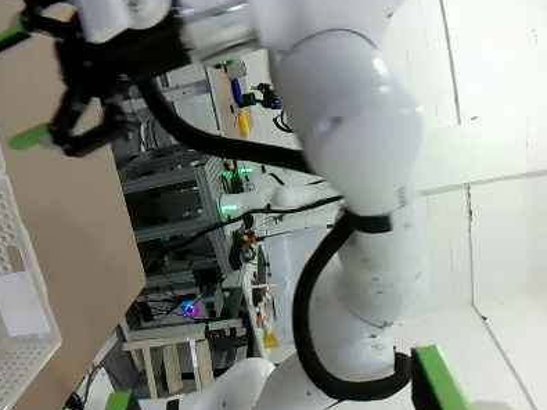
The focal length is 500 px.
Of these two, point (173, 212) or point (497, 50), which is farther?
point (497, 50)

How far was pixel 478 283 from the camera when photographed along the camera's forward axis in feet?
11.982

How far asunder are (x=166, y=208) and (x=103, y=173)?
148.5cm

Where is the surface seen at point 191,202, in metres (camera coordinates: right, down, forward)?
(-0.381, -0.012, 2.324)

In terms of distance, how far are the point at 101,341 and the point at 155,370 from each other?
152.1 centimetres

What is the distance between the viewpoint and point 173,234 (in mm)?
2272

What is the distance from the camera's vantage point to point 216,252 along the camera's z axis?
219.5cm

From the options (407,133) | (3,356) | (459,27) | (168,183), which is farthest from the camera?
(459,27)

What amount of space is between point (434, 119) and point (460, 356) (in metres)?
1.647

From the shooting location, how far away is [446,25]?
3.277m

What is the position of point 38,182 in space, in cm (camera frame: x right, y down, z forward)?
(-33.8, -3.7, 67.0)

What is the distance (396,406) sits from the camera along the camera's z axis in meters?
2.815

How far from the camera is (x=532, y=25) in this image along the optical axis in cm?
320.7

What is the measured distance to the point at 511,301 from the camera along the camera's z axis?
3562mm

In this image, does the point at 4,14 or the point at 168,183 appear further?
the point at 168,183

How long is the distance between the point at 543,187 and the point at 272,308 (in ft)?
8.240

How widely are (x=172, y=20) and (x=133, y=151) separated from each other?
100.61 inches

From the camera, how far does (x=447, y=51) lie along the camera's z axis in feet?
10.898

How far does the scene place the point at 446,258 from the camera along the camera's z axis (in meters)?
3.630

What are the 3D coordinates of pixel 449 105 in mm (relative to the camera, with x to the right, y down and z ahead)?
(1254, -715, 3402)

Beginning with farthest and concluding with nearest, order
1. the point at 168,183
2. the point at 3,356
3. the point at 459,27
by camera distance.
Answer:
the point at 459,27 > the point at 168,183 > the point at 3,356

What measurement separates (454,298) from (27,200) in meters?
3.596
